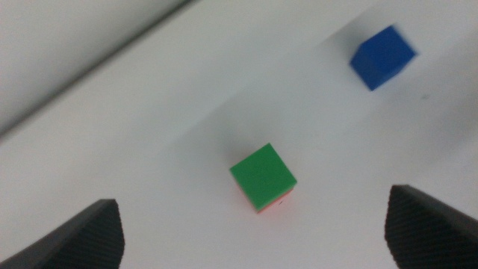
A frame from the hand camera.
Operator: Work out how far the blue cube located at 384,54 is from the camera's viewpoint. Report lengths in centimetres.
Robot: 41.2 cm.
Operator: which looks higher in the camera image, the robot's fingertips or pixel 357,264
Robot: The robot's fingertips.
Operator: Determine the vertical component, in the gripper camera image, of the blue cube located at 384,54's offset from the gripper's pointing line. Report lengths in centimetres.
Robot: 1.5 cm up.
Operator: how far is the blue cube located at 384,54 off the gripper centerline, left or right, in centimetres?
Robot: 17.3 cm right.
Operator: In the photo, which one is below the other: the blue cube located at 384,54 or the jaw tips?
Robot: The jaw tips.
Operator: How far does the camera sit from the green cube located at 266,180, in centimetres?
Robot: 31.8 cm.
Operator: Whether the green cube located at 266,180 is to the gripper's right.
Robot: Yep.
